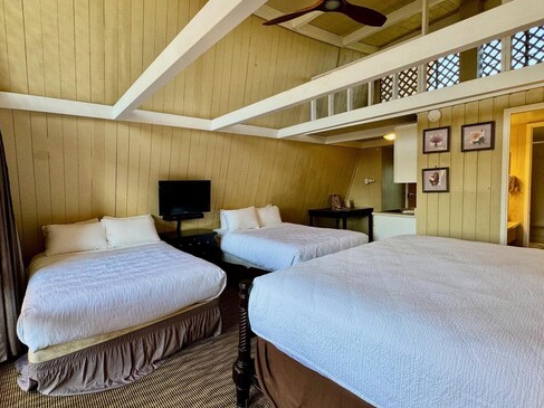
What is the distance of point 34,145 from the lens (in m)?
2.70

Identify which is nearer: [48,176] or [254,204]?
[48,176]

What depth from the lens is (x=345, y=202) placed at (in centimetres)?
598

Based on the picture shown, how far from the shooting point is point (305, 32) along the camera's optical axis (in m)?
3.83

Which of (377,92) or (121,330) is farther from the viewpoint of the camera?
(377,92)

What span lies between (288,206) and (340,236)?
1.92 metres

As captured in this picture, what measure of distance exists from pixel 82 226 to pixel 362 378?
300 centimetres

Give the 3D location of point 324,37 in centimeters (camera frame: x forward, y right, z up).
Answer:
(406, 74, 236)

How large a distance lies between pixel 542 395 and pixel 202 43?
75.1 inches

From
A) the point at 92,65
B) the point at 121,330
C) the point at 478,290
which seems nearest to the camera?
the point at 478,290

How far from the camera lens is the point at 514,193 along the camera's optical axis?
4.06 m

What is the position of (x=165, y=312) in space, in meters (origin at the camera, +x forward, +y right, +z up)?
(2.00, -0.75, -0.76)

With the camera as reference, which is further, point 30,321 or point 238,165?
point 238,165

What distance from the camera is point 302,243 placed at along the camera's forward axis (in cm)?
316

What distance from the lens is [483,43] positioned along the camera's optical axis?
1.58 meters

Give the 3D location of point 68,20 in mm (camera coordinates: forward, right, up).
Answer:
(2392, -1739, 1567)

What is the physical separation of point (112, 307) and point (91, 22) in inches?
96.0

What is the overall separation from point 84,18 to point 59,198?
1.76 meters

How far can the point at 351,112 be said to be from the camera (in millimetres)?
3458

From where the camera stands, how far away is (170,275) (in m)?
2.06

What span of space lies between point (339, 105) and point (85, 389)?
4566mm

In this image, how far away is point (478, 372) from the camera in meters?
0.85

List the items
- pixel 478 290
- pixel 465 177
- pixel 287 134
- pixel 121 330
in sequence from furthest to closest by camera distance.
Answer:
pixel 287 134, pixel 465 177, pixel 121 330, pixel 478 290
